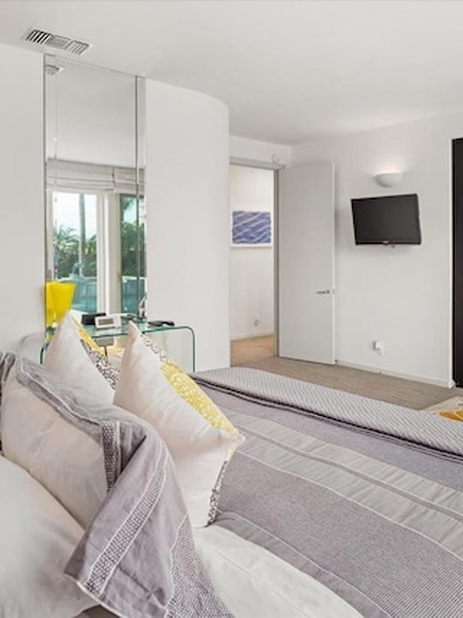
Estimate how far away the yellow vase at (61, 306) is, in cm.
377.1
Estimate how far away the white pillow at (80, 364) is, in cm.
173.1
